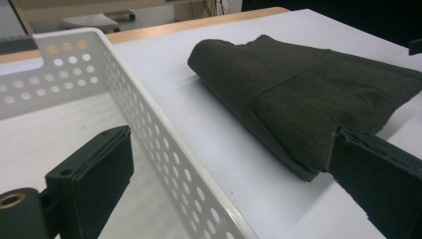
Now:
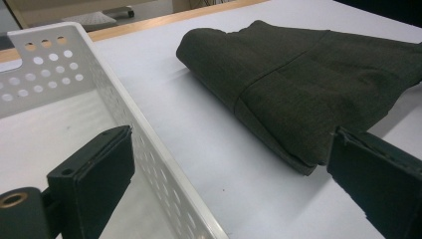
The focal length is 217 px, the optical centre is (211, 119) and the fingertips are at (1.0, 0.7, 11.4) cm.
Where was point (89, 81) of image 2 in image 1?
[102, 83]
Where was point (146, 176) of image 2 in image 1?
[161, 176]
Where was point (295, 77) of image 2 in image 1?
[300, 91]
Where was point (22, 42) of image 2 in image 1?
[46, 44]
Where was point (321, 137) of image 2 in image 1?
[325, 147]
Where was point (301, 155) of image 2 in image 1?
[305, 162]
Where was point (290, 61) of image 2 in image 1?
[295, 75]
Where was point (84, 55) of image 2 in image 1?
[101, 59]
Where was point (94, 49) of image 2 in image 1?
[115, 54]
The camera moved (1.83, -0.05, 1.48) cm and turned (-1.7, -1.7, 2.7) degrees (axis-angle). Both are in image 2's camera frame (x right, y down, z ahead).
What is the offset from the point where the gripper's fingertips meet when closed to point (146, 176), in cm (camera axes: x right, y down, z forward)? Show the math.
Same point in image 1: (161, 176)
Lens distortion: small
Without the rotation = (161, 176) rotated by (1.7, 1.7, -2.7) degrees = (171, 171)
Shift in x = 171 - 146 = 25 px
Pixels from centre = 171 - 211 = -40 px
Depth = (focal length × move right - pixels from centre × move ahead) / shift = (217 × 1.83 - (-40) × 1.48) / 25 = (397.11 - (-59.2)) / 25 = 456.31 / 25 = 18.3 cm
Right of the camera = (x - centre x) × depth / focal length = (146 - 211) × 18.3 / 217 = -5.5 cm
Down from the camera = (y - centre y) × depth / focal length = (176 - 119) × 18.3 / 217 = 4.8 cm
Offset = (right, down, depth) - fingertips = (-5.5, 4.8, 18.3) - (1.0, 0.7, 11.4) = (-6.5, 4.1, 6.9) cm
Between the fingers? no
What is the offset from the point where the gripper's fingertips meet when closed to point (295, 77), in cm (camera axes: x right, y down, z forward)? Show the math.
Same point in image 1: (300, 91)
Lens distortion: small, but there's too little parallax to triangulate reliably
Estimated depth ≈ 23.7 cm
Right of the camera = (x - centre x) × depth / focal length = (295 - 211) × 23.7 / 217 = 9.2 cm
Down from the camera = (y - centre y) × depth / focal length = (77 - 119) × 23.7 / 217 = -4.6 cm
Offset = (right, down, depth) - fingertips = (9.2, -4.6, 23.7) - (1.0, 0.7, 11.4) = (8.2, -5.3, 12.3) cm
Between the fingers? no
